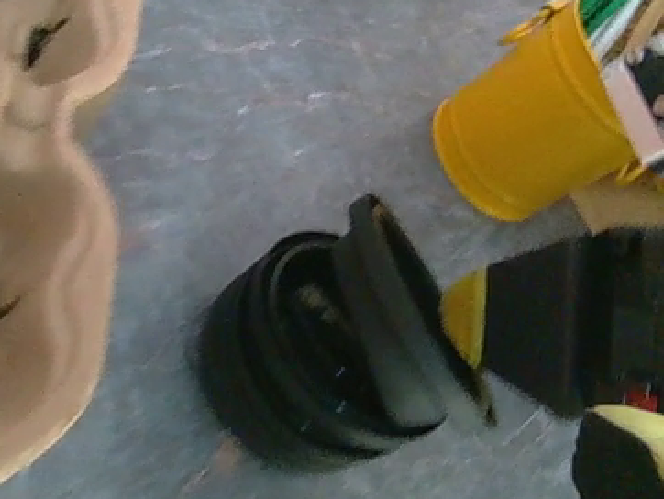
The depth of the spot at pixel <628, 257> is 0.23 meters.
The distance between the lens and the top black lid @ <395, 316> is 0.25 meters.
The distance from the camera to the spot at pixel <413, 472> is 0.36 meters.
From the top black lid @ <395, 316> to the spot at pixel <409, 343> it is 0.01 meters.
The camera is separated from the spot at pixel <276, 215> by 0.37 meters.
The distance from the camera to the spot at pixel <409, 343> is 0.25 meters.
